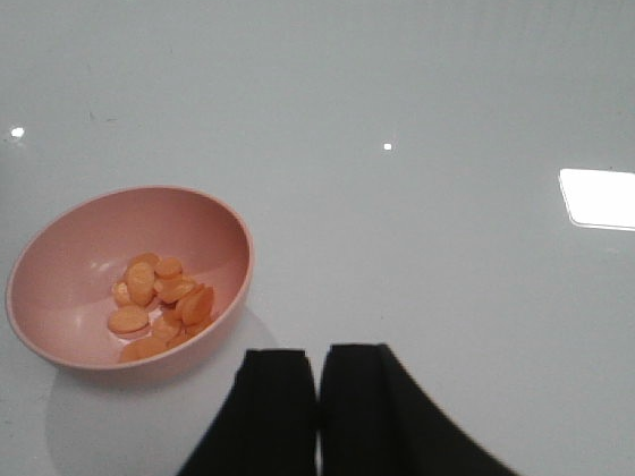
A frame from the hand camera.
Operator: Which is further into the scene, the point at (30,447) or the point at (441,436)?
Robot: The point at (30,447).
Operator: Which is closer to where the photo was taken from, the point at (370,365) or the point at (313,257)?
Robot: The point at (370,365).
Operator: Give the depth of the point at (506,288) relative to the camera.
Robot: 378 mm.
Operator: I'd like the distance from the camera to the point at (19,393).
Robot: 321 mm.
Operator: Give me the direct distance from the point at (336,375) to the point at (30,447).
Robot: 269 mm.
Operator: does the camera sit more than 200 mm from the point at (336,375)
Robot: No.
